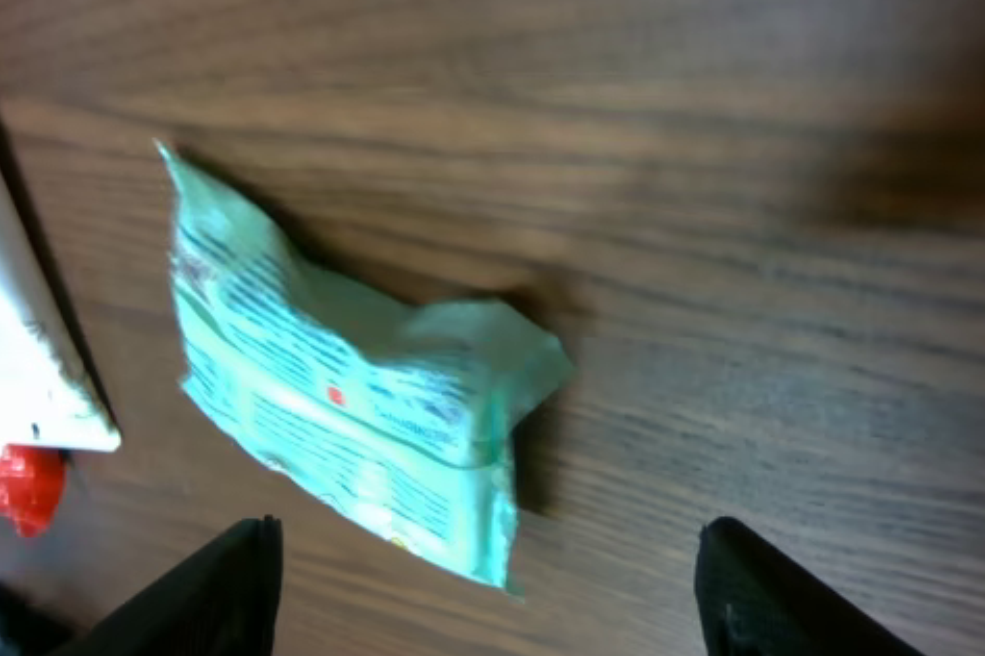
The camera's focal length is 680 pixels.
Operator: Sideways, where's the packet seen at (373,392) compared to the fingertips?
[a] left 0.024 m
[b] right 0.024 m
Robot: [a]
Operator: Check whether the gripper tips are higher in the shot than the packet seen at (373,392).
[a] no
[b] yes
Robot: [a]
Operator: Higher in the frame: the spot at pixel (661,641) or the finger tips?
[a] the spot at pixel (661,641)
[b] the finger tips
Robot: [b]
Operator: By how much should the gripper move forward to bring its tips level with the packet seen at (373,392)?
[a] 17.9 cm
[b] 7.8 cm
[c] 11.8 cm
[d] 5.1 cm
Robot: [d]
